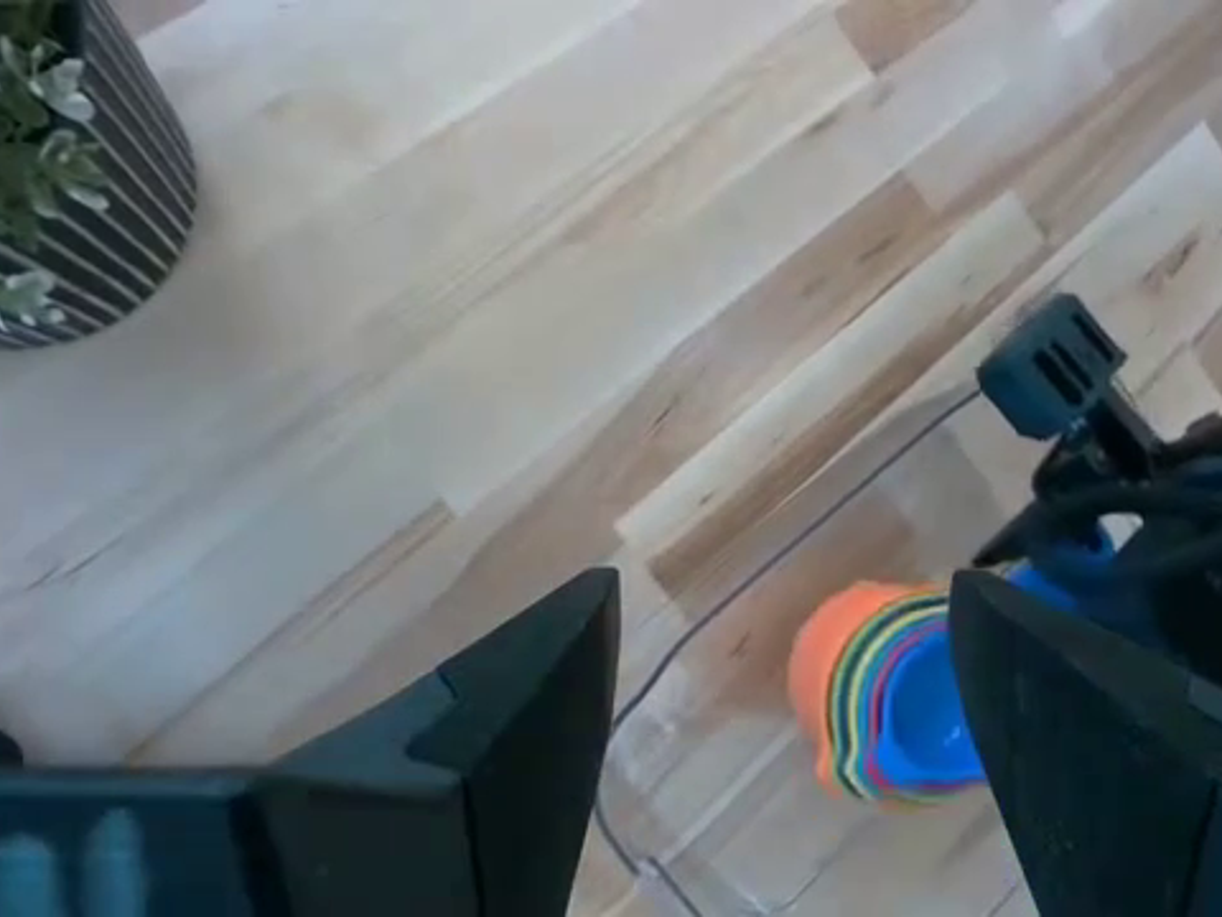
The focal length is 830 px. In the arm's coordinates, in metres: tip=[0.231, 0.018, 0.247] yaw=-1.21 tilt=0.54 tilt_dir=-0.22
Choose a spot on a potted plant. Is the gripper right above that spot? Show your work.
Potted plant: pixel (44, 143)
Where the gripper would land: (556, 565)
Error right in the picture ≈ -0.132 m
Error up in the picture ≈ 0.097 m
Picture right, in the arm's axes = (cos(yaw), sin(yaw)) = (cos(-1.21), sin(-1.21)) = (0.353, -0.936)
Picture up, in the arm's axes = (-sin(yaw), cos(yaw)) = (0.936, 0.353)
Move = error right × picture right + error up × picture up = -0.132 × (0.353, -0.936) + 0.097 × (0.936, 0.353) = (0.044, 0.158) m
New position = tip + move = (0.231, 0.018) + (0.044, 0.158) = (0.275, 0.176) m
Distance to move = √(0.044² + 0.158²) = 0.164 m
Lined up (within 0.02 m)? 0.164 ≥ 0.02, so no
